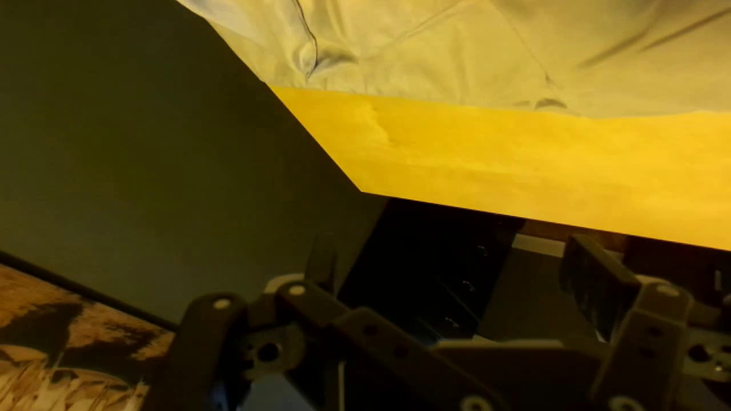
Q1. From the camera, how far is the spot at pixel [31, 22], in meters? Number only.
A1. 1.142

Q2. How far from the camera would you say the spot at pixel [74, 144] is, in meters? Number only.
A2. 1.267

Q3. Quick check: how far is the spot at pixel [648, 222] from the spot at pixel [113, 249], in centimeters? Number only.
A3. 150.9

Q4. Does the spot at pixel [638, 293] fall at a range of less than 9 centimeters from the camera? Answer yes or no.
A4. No.

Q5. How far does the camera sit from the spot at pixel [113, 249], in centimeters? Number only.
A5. 139.3

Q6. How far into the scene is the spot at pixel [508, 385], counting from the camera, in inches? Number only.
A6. 3.3

